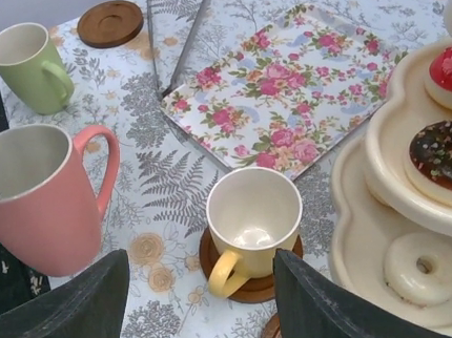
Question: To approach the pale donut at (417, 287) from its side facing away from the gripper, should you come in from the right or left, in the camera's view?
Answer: right

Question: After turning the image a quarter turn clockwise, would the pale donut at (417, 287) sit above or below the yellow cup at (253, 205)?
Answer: below

